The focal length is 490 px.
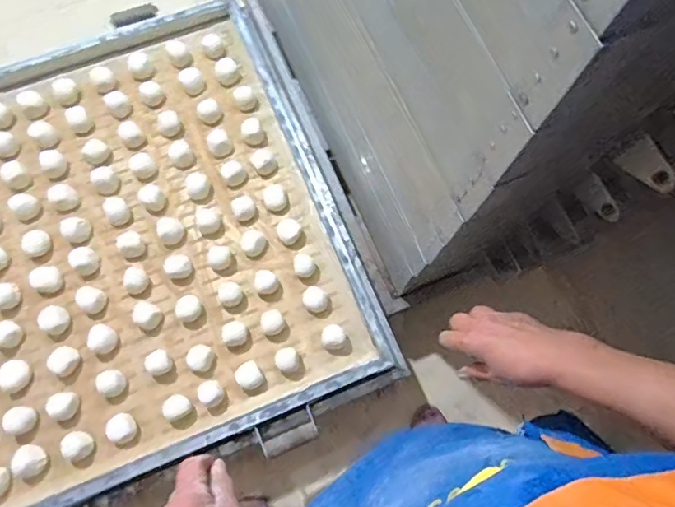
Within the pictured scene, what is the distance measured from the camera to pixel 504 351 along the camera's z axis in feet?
1.491

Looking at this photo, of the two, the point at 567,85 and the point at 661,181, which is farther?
the point at 661,181

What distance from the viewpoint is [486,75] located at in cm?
43.5

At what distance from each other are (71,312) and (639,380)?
90.4 centimetres

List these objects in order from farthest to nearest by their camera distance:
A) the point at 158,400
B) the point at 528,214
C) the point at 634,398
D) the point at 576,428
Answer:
the point at 158,400
the point at 528,214
the point at 576,428
the point at 634,398

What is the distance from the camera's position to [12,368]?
87.7cm

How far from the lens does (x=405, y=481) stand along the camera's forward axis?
1.378 ft

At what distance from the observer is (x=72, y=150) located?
1.039 m

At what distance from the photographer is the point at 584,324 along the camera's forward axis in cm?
94.9

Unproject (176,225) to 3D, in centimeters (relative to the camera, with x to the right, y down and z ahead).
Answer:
(-31.8, -5.6, 97.7)

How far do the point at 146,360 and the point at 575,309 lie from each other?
80.5cm

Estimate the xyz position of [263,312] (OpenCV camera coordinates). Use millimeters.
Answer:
(-146, 115, 968)

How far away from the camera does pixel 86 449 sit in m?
0.864

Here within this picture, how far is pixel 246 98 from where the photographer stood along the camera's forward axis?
3.447 feet

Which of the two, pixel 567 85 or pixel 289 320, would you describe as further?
pixel 289 320

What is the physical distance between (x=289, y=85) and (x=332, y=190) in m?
0.275

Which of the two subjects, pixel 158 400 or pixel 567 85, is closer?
pixel 567 85

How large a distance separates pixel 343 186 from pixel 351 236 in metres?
0.110

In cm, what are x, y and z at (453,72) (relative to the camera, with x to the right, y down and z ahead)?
(11.3, -17.7, 48.2)

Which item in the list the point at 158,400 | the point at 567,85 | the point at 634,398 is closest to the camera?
the point at 567,85

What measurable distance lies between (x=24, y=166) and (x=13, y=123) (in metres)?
0.095

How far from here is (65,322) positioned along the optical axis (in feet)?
2.953

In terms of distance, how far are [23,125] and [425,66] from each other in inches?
35.52
